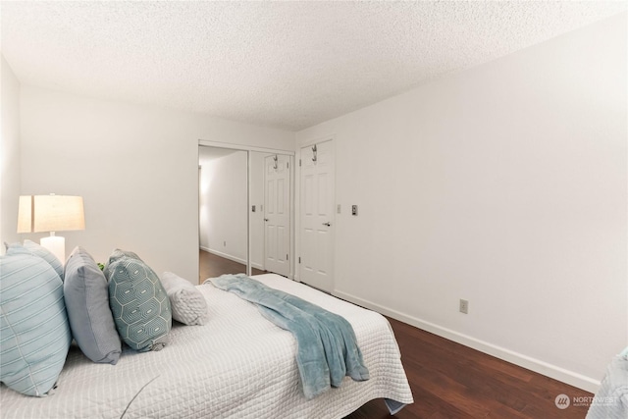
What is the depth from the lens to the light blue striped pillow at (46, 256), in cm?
151.4
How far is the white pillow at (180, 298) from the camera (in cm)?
164.5
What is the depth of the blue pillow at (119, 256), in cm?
180.6
